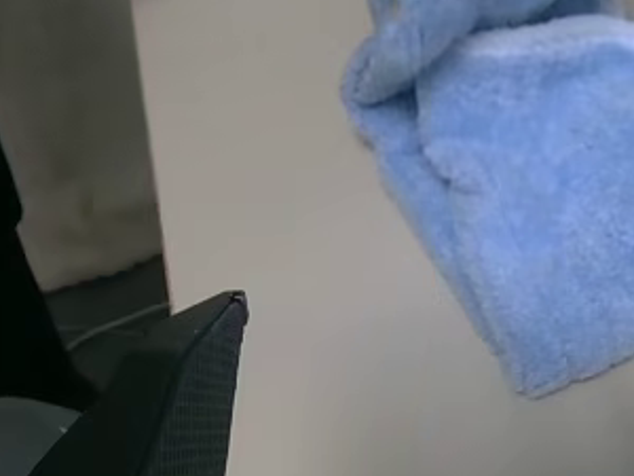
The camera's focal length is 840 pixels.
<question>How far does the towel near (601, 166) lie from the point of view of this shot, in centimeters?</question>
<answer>25.6 centimeters</answer>
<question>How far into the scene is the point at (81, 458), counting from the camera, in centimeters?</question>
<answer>9.0 centimeters</answer>
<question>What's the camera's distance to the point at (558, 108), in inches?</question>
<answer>11.1 inches</answer>
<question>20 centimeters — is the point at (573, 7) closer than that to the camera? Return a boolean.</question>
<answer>False</answer>
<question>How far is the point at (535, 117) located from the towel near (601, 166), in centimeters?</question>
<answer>3.4 centimeters</answer>
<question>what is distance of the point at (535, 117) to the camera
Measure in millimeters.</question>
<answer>281 millimeters</answer>
